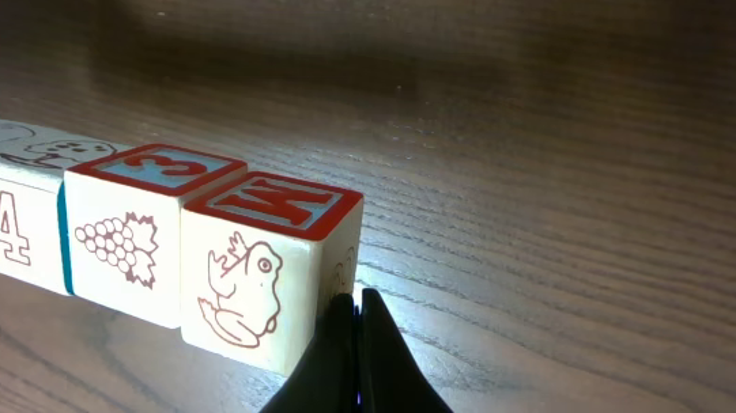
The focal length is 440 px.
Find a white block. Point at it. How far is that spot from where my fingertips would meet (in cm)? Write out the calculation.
Where the fingertips would meet: pixel (344, 328), depth ~ 9.5 cm
White block: pixel (272, 228), depth ~ 8.0 cm
Forward = object depth - fingertip depth = 8.0 - 9.5 = -1.5 cm
Right of the fingertips ~ -1.3 cm
Down from the fingertips ~ -2.4 cm
Total distance = sqrt(forward**2 + right**2 + down**2) = sqrt((-1.5)**2 + (-1.3)**2 + (-2.4)**2) = 3.1 cm
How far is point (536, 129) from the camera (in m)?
0.159
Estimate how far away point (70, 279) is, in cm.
9.8
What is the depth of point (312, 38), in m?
0.173
